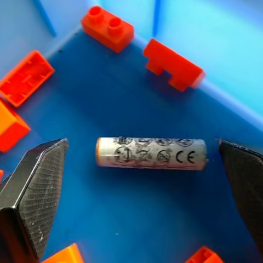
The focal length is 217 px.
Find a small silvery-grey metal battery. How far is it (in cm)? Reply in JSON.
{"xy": [151, 152], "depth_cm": 10.5}
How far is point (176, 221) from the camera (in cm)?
10.5
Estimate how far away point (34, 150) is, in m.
0.080
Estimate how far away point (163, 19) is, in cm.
11.7
